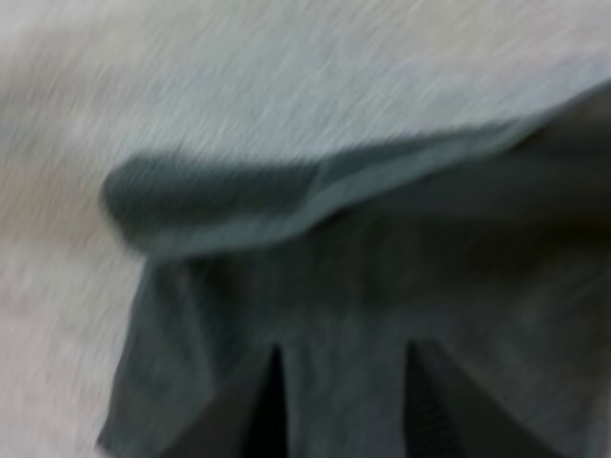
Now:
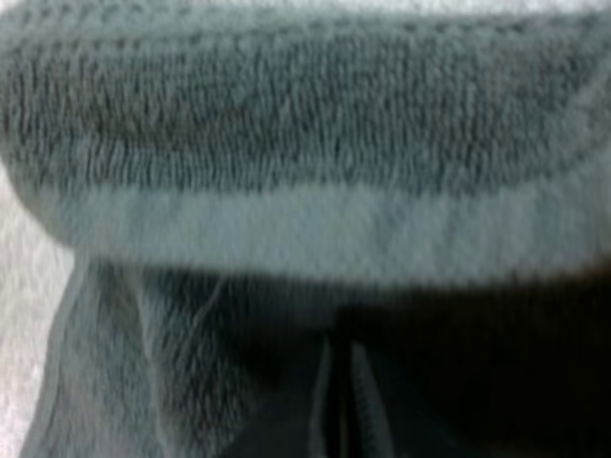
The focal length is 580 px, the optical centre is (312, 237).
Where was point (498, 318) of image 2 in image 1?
[331, 233]
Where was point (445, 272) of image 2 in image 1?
[310, 217]
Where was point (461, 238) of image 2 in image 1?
[314, 203]
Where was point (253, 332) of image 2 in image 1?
[238, 253]
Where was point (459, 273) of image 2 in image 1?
[315, 217]
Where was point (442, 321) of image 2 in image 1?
[311, 237]
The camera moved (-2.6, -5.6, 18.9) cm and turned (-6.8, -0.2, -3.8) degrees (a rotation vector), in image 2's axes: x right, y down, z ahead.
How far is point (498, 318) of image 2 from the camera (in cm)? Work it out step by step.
In image 1: (331, 233)
Lens distortion: small
With the camera's turn undone = (331, 233) rotated by (6.8, 0.2, 3.8) degrees = (336, 165)
Shift in x = 336 − 498 = -162 px
Pixels from centre = 336 − 312 = 24 px
Depth = (focal length × move right − pixels from centre × move ahead) ÷ shift = (580 × (-2.6) − 24 × 18.9) ÷ (-162) = (-1508 − 453.6) ÷ (-162) = -1961.6 ÷ (-162) = 12.1 cm
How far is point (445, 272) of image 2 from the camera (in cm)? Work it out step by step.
In image 1: (310, 217)
Lens distortion: small
With the camera's turn undone = (310, 217) rotated by (6.8, 0.2, 3.8) degrees = (316, 147)
Shift in x = 316 − 445 = -129 px
Pixels from centre = 316 − 312 = 4 px
Depth = (focal length × move right − pixels from centre × move ahead) ÷ shift = (580 × (-2.6) − 4 × 18.9) ÷ (-129) = (-1508 − 75.6) ÷ (-129) = -1583.6 ÷ (-129) = 12.3 cm
